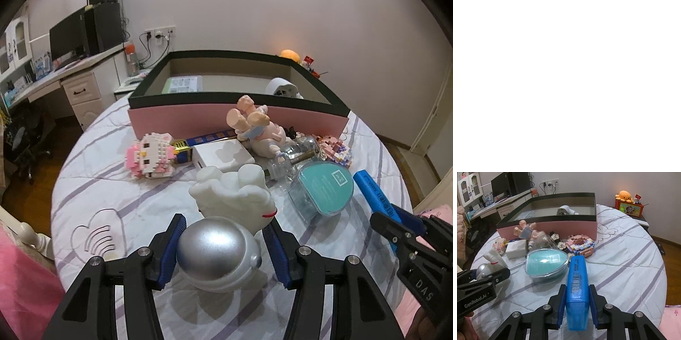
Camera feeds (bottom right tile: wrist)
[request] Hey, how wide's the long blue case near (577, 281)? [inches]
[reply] 0.9 inches
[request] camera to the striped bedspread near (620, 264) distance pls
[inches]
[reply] 6.8 inches
